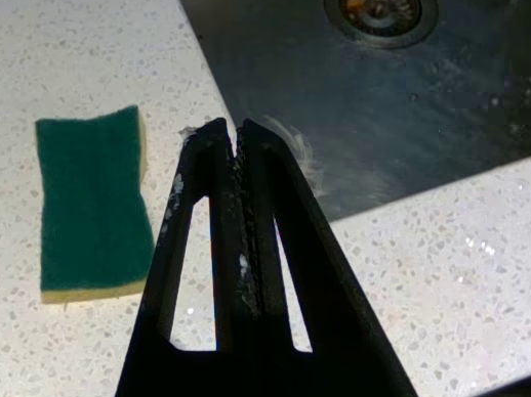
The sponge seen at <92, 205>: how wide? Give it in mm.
53 mm

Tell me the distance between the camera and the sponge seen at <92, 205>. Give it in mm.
338 mm

